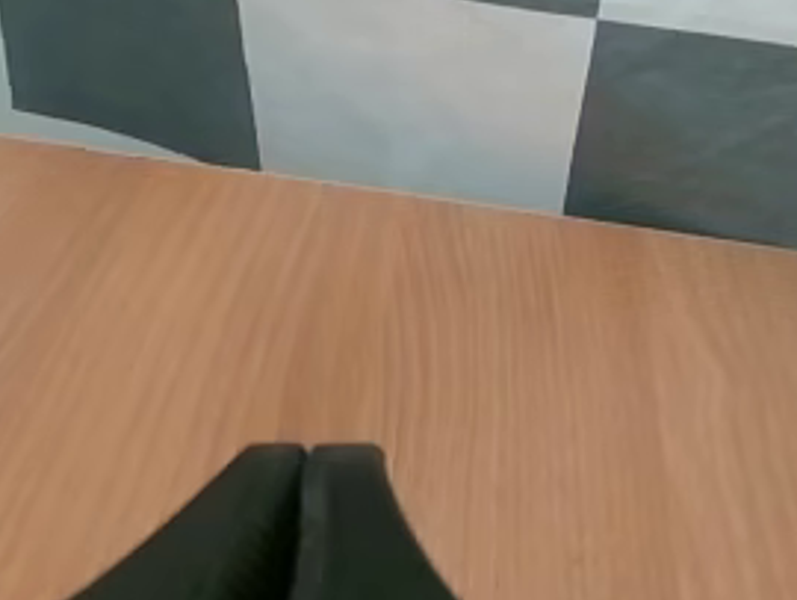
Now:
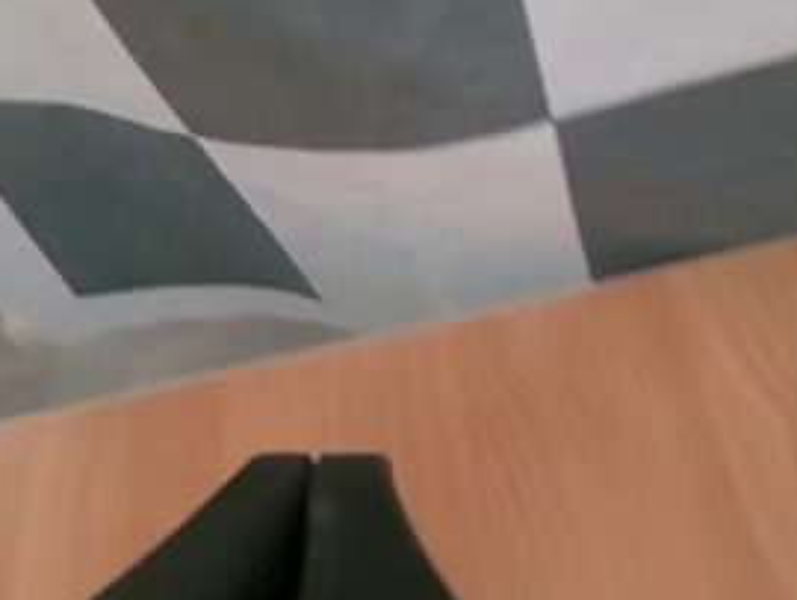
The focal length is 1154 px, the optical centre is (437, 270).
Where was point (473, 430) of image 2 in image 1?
[398, 282]
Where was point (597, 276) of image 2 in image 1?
[570, 212]
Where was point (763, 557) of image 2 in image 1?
[664, 476]
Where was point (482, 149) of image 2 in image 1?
[516, 22]
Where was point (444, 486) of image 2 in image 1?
[348, 314]
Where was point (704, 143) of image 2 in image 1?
[729, 110]
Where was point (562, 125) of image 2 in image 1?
[605, 26]
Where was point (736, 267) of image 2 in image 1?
[713, 251]
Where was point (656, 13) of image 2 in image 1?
out of view
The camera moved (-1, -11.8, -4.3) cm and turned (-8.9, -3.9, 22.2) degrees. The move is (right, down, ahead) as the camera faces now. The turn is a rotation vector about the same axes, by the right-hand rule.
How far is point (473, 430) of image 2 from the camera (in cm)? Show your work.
Match in image 1: (398, 282)
Lens distortion: small
Without the rotation = (398, 282) rotated by (8.9, 3.9, -22.2) degrees = (448, 105)
Parallax in y = 105 − 430 = -325 px
Pixels from centre = 105 − 270 = -165 px
Depth = (focal length × move down − pixels from centre × move ahead) ÷ parallax = (1154 × (-11.8) − (-165) × (-4.3)) ÷ (-325) = (-13617.2 − 709.5) ÷ (-325) = -14326.7 ÷ (-325) = 44.1 cm
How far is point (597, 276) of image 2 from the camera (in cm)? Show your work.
Match in image 1: (570, 212)
Lens distortion: small
Without the rotation = (570, 212) rotated by (8.9, 3.9, -22.2) degrees = (585, -31)
Parallax in y = -31 − 276 = -307 px
Pixels from centre = -31 − 270 = -301 px
Depth = (focal length × move down − pixels from centre × move ahead) ÷ parallax = (1154 × (-11.8) − (-301) × (-4.3)) ÷ (-307) = (-13617.2 − 1294.3) ÷ (-307) = -14911.5 ÷ (-307) = 48.6 cm
